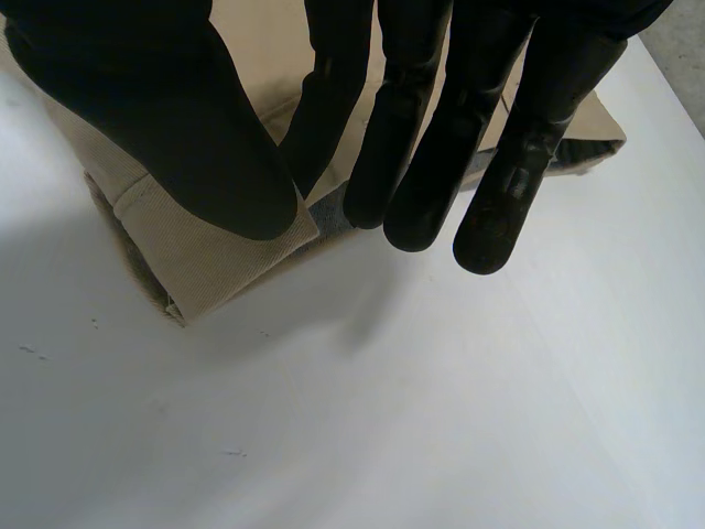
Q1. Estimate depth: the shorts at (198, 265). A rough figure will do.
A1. approx. 13cm

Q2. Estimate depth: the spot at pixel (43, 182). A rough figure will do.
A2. approx. 13cm

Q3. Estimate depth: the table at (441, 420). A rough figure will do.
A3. approx. 18cm

